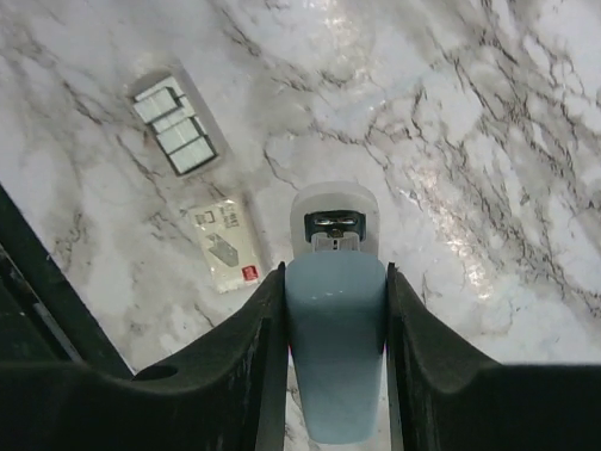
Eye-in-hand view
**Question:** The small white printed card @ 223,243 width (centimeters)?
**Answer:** ~3.1 cm

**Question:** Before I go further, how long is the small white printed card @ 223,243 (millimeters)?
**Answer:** ~51 mm

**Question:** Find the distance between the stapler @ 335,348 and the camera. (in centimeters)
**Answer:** ~13.4 cm

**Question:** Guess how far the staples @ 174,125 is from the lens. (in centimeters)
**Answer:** ~26.3 cm

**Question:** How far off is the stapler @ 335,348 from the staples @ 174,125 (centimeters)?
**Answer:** ~18.5 cm

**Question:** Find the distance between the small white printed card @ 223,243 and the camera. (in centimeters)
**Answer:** ~27.2 cm

